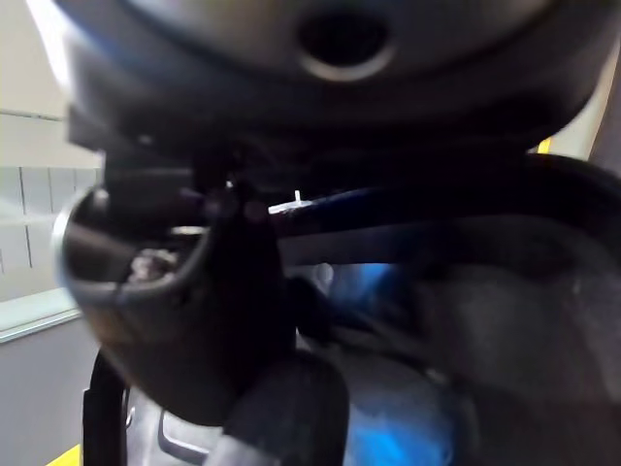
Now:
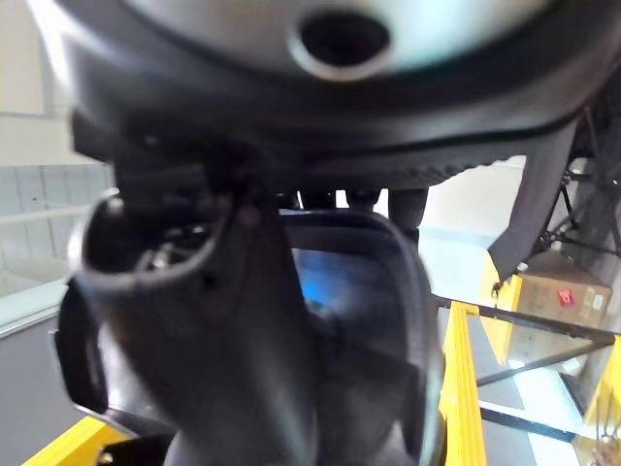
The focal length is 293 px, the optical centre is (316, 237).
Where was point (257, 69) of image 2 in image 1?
on the gripper
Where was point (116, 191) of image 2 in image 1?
moved
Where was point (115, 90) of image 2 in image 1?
on the gripper
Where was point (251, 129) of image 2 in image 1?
on the gripper
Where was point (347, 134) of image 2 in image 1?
on the gripper
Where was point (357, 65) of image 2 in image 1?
on the gripper
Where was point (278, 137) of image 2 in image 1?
on the gripper
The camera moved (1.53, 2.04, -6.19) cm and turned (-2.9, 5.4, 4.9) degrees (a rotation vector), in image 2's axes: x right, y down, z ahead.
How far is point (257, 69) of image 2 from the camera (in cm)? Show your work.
Match in image 1: it moves with the camera, so can't triangulate
Depth by eye ≈ 4.4 cm
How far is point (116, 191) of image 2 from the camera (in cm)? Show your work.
Match in image 1: it moved, so can't triangulate
Depth by eye ≈ 5.2 cm
